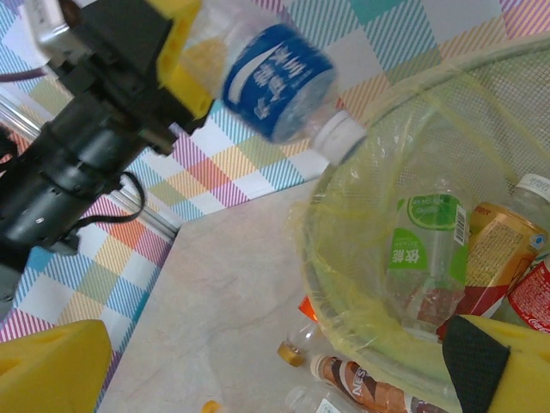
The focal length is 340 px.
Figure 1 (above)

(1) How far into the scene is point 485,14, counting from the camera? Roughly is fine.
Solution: 49cm.
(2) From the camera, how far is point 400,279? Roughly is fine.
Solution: 30cm.
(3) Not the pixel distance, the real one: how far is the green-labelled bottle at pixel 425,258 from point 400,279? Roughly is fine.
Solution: 3cm.
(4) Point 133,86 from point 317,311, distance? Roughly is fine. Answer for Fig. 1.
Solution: 18cm.
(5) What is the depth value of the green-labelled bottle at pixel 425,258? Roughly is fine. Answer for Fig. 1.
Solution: 29cm.
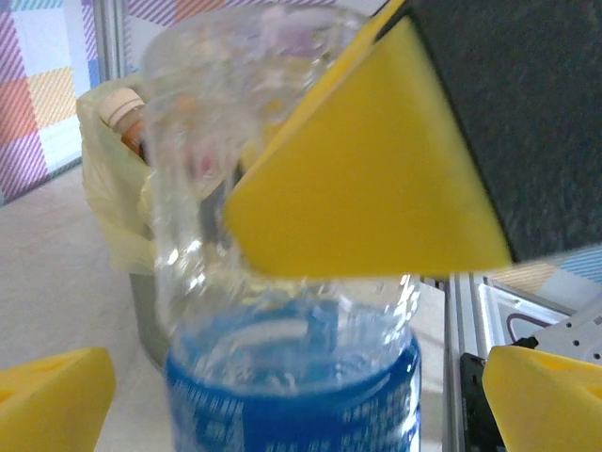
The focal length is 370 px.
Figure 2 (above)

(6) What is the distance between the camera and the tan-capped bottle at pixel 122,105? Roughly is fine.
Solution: 27cm.
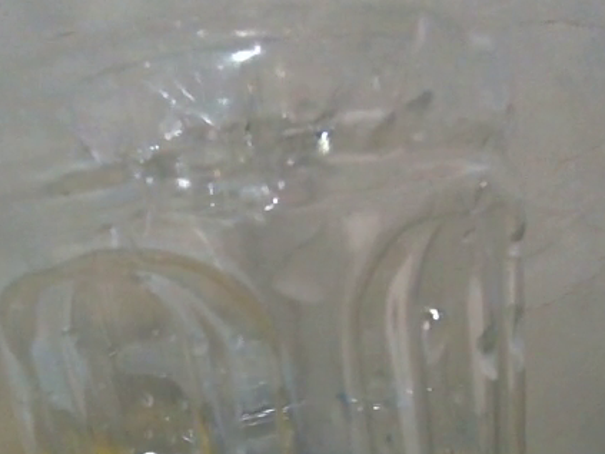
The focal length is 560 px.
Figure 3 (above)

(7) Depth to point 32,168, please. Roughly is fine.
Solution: 9cm.
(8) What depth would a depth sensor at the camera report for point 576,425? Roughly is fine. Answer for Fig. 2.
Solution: 7cm.
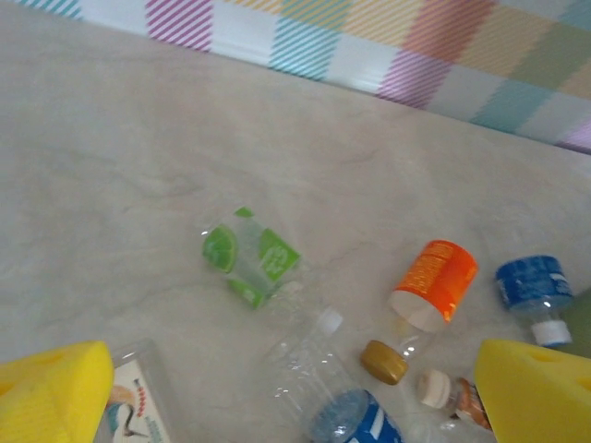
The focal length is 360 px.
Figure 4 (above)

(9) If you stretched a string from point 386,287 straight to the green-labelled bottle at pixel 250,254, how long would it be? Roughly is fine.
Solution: 17cm.
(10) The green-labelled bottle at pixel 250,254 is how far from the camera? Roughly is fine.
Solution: 31cm.
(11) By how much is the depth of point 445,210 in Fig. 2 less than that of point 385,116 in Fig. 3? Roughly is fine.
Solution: 7cm.
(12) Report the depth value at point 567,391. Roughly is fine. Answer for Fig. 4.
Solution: 6cm.
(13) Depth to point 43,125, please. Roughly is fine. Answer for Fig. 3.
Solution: 9cm.
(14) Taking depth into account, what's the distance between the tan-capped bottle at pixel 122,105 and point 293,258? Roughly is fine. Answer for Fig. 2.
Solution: 27cm.
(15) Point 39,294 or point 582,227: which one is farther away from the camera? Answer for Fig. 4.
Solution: Point 582,227.
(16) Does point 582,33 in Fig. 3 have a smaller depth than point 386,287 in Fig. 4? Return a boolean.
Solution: True
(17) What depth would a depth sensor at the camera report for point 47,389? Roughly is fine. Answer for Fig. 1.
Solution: 7cm.
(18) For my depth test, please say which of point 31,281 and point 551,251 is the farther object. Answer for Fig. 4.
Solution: Point 551,251.
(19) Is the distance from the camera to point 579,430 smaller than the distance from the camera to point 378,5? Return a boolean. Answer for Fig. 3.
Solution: False
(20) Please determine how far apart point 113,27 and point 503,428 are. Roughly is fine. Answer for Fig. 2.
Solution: 77cm.
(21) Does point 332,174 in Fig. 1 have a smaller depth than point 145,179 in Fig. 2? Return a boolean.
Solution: False
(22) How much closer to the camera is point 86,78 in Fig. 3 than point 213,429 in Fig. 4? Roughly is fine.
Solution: 20cm.
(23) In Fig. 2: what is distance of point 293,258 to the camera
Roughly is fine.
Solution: 6cm.
